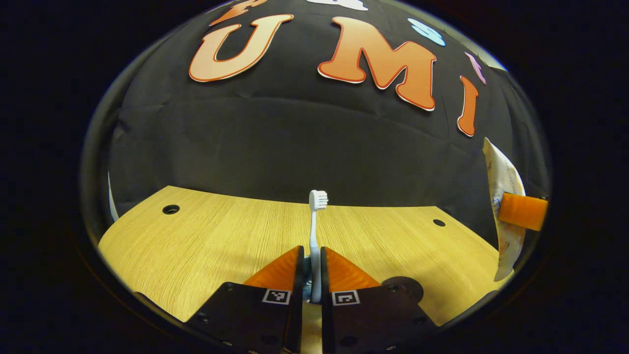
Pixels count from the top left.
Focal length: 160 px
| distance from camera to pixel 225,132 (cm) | 37.6 |
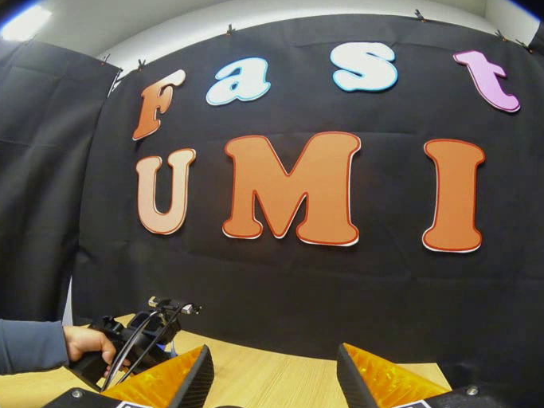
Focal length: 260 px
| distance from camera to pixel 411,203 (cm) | 49.7 |
